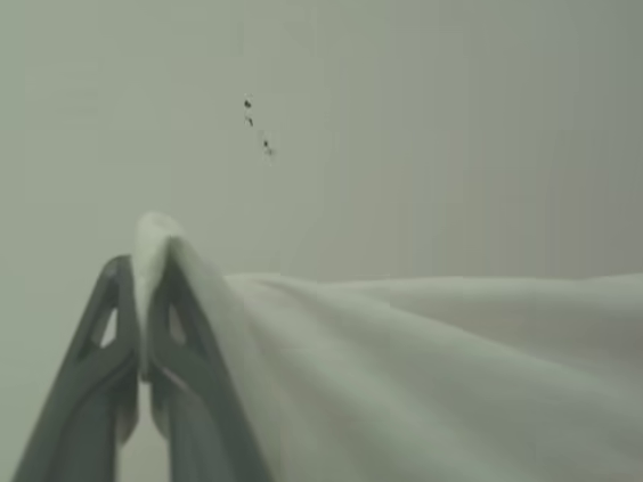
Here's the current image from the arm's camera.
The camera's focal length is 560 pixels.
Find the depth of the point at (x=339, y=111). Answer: Estimated at 45.7cm.
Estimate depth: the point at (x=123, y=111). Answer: Maybe 41.1cm.
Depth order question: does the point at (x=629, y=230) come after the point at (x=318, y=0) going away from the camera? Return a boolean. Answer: False
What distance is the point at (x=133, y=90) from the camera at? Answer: Looks like 41.8cm.
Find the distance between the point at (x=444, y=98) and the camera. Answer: Maybe 42.3cm.
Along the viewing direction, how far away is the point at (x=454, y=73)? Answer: I'd estimate 42.3cm.
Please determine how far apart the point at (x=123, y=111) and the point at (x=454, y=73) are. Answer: It's about 24.0cm.
